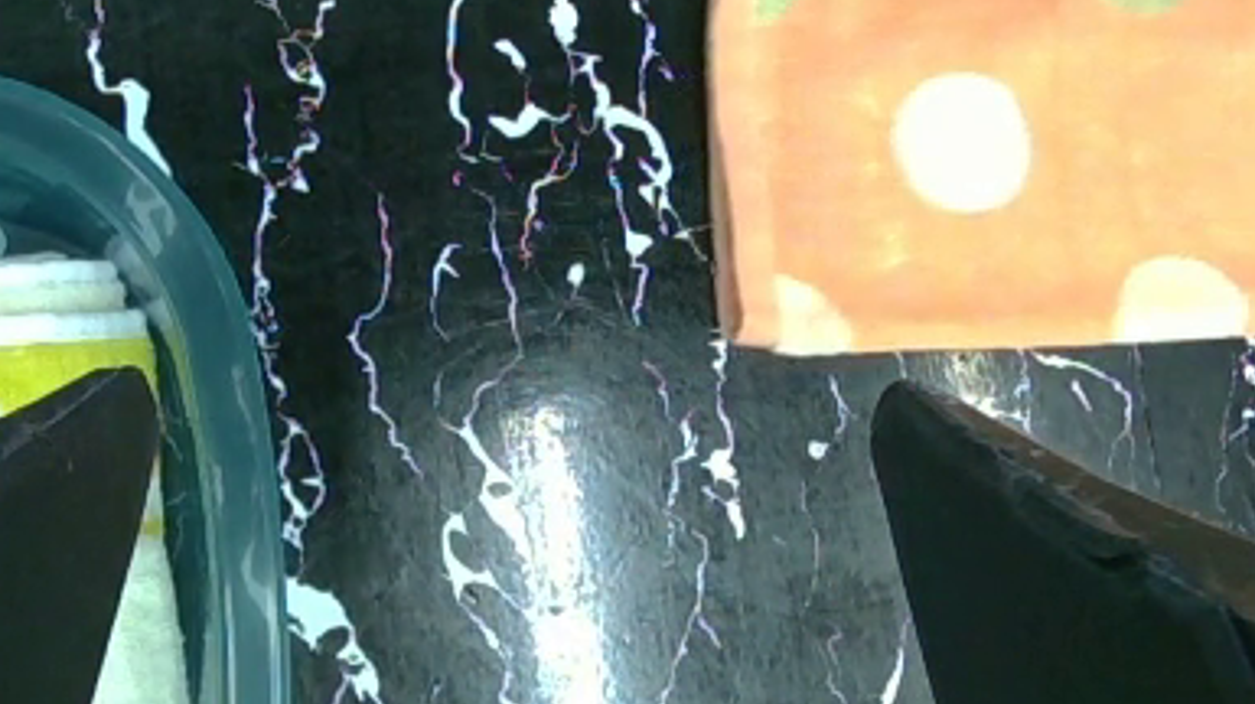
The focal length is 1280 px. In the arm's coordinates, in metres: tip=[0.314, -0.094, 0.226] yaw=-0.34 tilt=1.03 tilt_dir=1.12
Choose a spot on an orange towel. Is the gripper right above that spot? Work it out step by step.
Orange towel: at (986, 145)
Going straight down, the gripper lands at: (372, 426)
Gap right in the image ≈ 0.187 m
Gap up in the image ≈ 0.089 m
Image right, in the arm's axes = (cos(yaw), sin(yaw)) = (cos(-0.34), sin(-0.34)) = (0.943, -0.333)
Image up, in the arm's axes = (-sin(yaw), cos(yaw)) = (0.333, 0.943)
Move = gap right × image right + gap up × image up = 0.187 × (0.943, -0.333) + 0.089 × (0.333, 0.943) = (0.206, 0.022) m
Goal = tip + move = (0.314, -0.094) + (0.206, 0.022) = (0.520, -0.072) m
Distance to move = √(0.206² + 0.022²) = 0.207 m
Lined up (within 0.02 m)? 0.207 ≥ 0.02, so no
